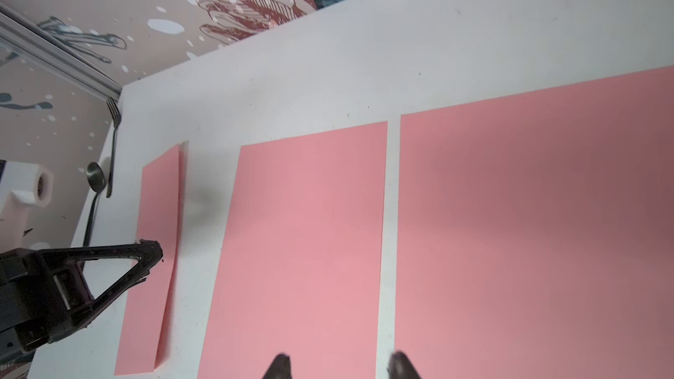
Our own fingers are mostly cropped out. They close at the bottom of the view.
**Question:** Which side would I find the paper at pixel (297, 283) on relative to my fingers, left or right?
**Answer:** left

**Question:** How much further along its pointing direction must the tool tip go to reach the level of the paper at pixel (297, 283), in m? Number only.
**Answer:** 0.167

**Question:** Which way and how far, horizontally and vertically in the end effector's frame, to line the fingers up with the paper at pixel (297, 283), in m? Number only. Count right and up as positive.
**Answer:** [-0.043, -0.111]

